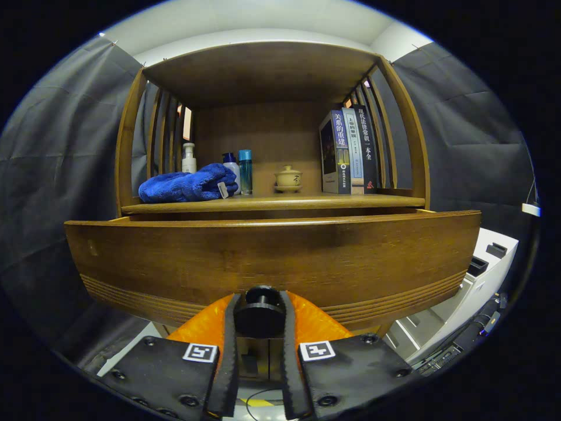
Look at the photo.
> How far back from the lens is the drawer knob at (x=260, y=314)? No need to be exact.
It's roughly 10 cm from the lens.
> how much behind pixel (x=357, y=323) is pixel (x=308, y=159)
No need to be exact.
My estimate is 47 cm.
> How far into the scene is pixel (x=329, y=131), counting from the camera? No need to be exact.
I'd estimate 47 cm.
